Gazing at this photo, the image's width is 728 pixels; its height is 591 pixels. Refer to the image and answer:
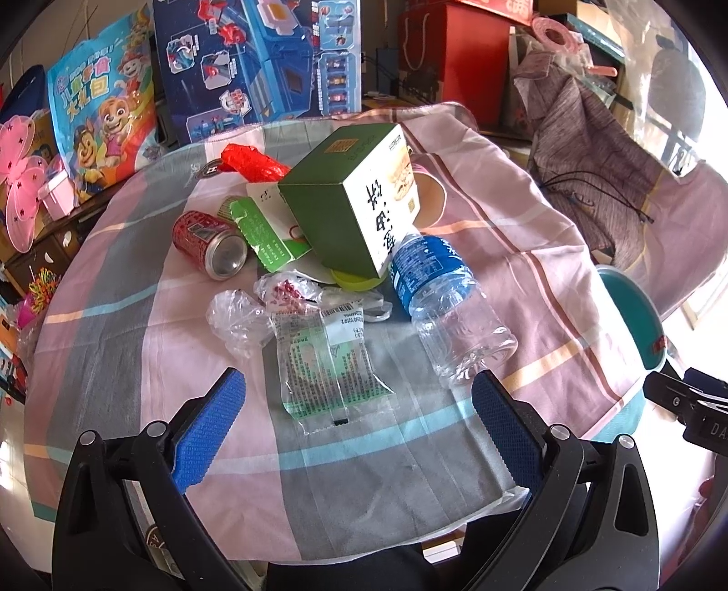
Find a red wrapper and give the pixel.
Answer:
(250, 162)

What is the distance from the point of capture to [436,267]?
0.682 ft

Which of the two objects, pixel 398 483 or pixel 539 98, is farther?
pixel 539 98

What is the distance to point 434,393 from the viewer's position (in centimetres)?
20.3

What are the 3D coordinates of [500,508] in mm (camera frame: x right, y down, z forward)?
(101, 148, 132)

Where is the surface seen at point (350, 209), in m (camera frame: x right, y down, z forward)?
(-0.004, -0.056, 0.176)

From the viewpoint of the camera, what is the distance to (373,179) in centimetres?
18.3

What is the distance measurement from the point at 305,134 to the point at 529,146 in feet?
2.071

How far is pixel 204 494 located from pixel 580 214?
2.424 ft

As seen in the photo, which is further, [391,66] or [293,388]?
[391,66]

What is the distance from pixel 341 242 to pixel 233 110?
0.485 metres

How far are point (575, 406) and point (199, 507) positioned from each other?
0.315m

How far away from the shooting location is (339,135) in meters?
0.203

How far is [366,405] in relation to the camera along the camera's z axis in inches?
7.70

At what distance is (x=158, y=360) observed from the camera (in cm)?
21.3

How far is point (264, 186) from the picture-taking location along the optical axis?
0.754 feet

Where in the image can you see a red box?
(451, 55)

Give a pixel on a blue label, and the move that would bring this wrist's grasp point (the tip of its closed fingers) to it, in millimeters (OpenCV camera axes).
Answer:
(428, 267), offset (57, -56, 79)

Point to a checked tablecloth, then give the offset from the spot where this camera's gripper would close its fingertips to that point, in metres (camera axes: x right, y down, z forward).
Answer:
(235, 485), offset (-0.085, 0.100, 0.020)

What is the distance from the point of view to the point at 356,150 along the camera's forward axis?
0.591ft

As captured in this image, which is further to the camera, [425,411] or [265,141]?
[265,141]

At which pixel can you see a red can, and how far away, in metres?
(209, 241), 0.240 metres
